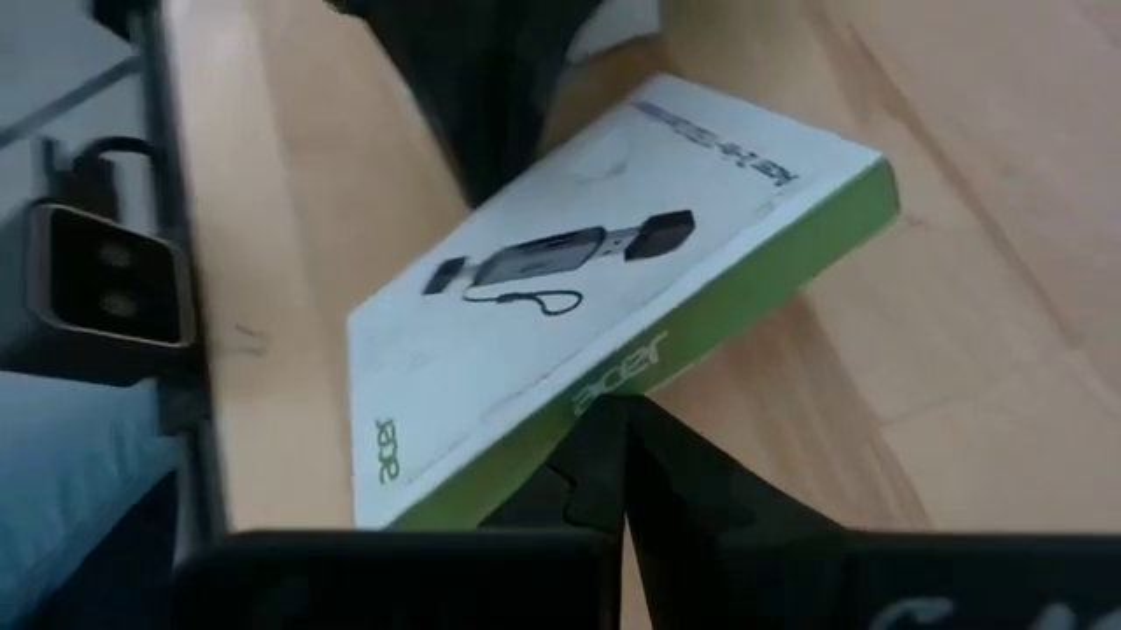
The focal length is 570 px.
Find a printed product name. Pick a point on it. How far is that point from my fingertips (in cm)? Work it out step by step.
Where the fingertips would meet: pixel (617, 415), depth ≈ 10.9 cm
Printed product name: pixel (643, 357), depth ≈ 9.5 cm
Ahead = object depth - fingertip depth = 9.5 - 10.9 = -1.4 cm
Right of the fingertips ≈ 0.3 cm
Down from the fingertips ≈ -1.2 cm
Distance = sqrt(ahead^2 + right^2 + down^2) = sqrt((-1.4)^2 + 0.3^2 + (-1.2)^2) = 1.9 cm
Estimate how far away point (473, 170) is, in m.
0.137
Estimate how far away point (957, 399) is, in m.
0.131
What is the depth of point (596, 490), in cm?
6.7
